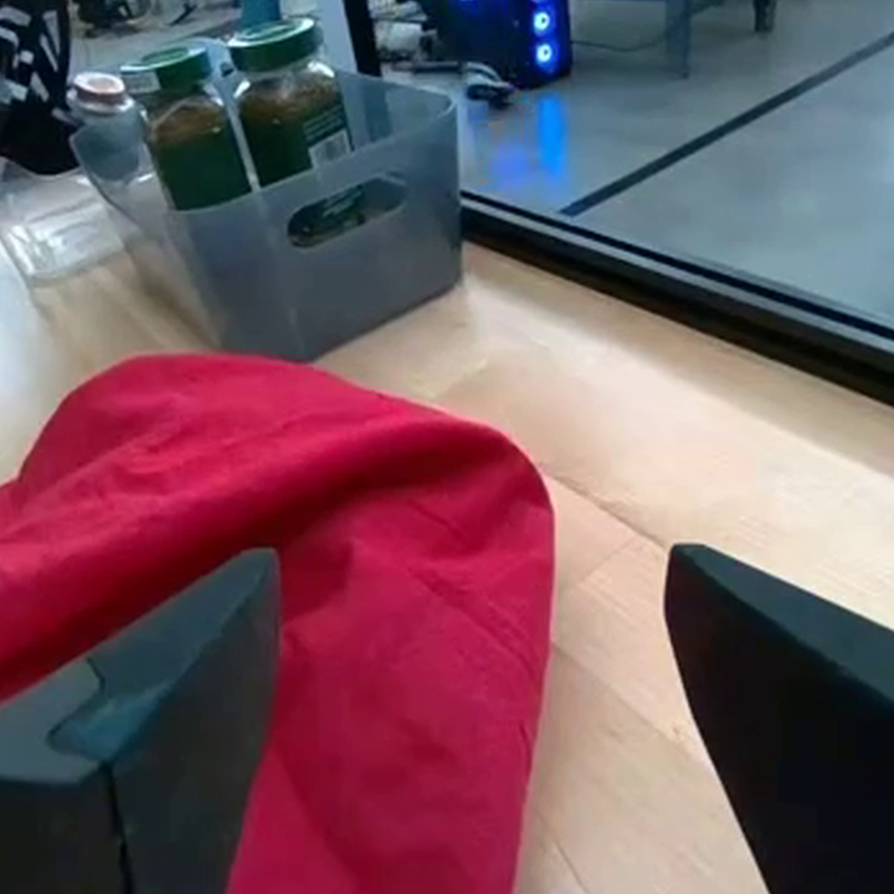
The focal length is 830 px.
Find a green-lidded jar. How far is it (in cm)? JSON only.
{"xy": [168, 78], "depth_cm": 41.9}
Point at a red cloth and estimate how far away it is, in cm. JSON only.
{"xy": [294, 458], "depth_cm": 21.9}
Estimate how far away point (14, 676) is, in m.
0.225
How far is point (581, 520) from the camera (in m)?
0.267
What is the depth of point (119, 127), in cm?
46.8
